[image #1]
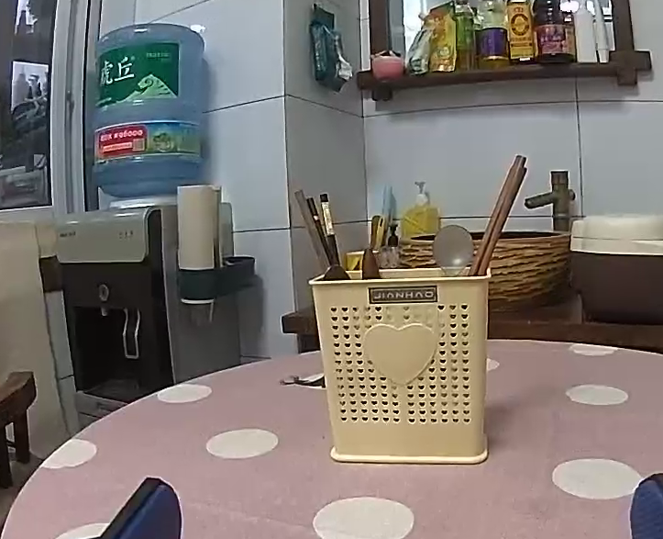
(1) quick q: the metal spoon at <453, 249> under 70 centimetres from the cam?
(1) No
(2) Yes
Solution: (2) Yes
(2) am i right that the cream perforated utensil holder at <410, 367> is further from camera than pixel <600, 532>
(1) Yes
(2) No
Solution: (1) Yes
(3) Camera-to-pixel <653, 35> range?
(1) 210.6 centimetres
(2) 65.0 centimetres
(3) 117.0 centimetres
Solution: (3) 117.0 centimetres
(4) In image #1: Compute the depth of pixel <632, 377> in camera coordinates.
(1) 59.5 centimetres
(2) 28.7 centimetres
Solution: (1) 59.5 centimetres
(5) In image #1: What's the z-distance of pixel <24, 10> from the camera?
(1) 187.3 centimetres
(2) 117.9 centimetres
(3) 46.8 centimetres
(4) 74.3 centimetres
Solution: (2) 117.9 centimetres
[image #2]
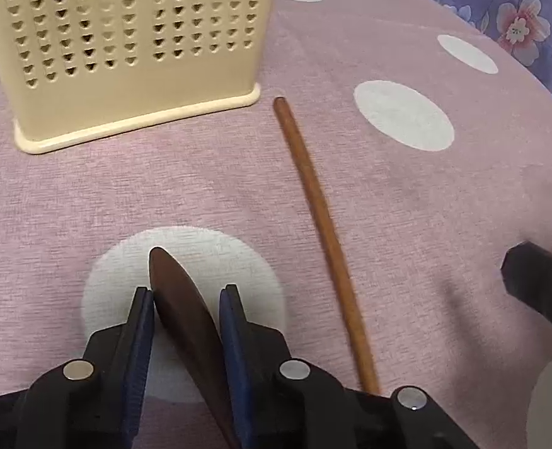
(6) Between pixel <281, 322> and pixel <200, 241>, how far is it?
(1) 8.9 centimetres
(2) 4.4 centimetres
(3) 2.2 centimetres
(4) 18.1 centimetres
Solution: (2) 4.4 centimetres
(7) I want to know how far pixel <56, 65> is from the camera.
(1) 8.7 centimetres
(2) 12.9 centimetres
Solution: (2) 12.9 centimetres
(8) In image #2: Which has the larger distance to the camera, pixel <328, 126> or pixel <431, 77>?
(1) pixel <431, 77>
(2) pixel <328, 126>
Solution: (1) pixel <431, 77>
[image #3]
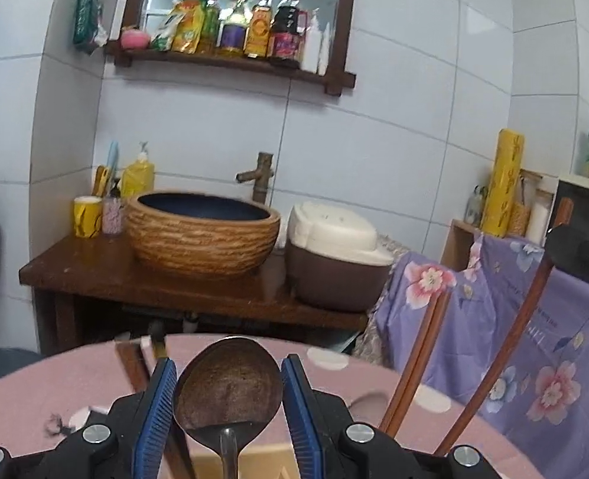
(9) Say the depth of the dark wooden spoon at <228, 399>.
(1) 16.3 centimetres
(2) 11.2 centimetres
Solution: (2) 11.2 centimetres
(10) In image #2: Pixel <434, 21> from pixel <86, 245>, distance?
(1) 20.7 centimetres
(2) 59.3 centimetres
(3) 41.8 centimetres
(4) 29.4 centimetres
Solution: (3) 41.8 centimetres
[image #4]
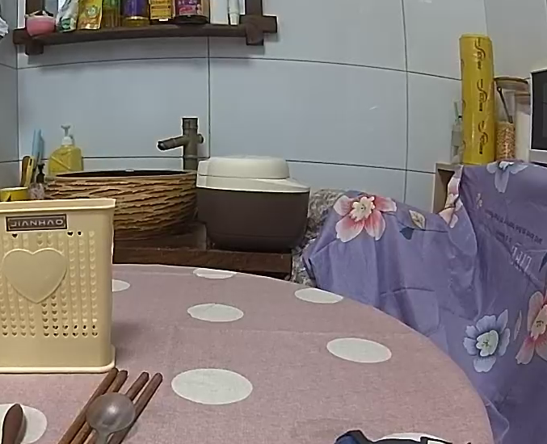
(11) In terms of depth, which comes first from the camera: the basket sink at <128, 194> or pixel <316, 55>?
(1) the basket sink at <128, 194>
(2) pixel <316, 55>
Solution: (1) the basket sink at <128, 194>
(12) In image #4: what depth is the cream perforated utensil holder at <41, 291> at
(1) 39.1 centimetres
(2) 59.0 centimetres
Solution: (1) 39.1 centimetres
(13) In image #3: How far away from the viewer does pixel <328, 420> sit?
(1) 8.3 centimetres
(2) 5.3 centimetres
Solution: (1) 8.3 centimetres
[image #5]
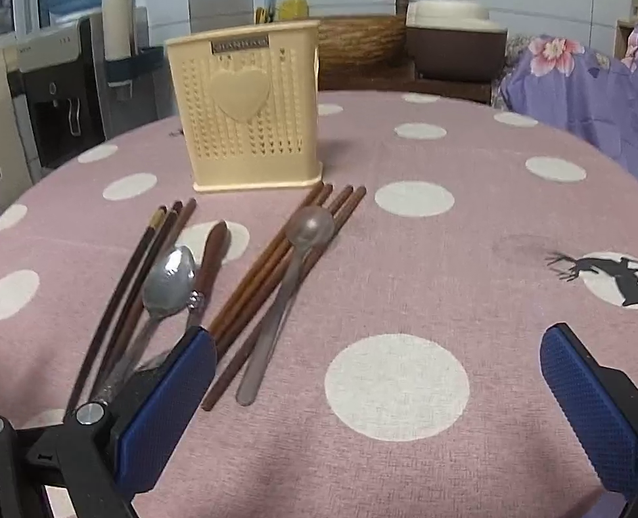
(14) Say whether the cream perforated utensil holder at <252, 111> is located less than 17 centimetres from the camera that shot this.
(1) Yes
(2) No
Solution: (2) No
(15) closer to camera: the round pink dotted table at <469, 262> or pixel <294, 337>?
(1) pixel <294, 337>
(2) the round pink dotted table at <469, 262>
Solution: (1) pixel <294, 337>
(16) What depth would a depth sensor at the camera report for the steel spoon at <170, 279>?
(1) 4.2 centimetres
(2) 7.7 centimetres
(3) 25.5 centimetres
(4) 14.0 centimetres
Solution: (3) 25.5 centimetres
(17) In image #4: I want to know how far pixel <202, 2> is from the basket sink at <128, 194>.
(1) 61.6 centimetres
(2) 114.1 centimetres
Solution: (1) 61.6 centimetres
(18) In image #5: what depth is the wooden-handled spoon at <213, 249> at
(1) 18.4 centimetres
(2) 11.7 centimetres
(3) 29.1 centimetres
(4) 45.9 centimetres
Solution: (3) 29.1 centimetres
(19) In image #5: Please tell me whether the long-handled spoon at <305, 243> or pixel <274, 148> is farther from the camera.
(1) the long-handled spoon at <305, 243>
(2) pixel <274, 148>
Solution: (2) pixel <274, 148>
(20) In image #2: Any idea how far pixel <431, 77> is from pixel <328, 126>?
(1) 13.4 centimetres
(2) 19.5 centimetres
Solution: (1) 13.4 centimetres
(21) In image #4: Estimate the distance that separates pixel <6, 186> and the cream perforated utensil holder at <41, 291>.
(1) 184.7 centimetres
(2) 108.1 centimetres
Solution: (2) 108.1 centimetres
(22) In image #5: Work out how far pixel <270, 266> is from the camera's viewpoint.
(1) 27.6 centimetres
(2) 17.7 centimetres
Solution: (1) 27.6 centimetres
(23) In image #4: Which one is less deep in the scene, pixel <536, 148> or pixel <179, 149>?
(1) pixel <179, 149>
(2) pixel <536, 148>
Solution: (2) pixel <536, 148>
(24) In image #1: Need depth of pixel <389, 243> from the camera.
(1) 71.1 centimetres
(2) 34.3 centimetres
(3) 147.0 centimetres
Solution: (3) 147.0 centimetres
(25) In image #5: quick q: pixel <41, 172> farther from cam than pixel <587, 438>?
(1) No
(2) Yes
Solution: (2) Yes
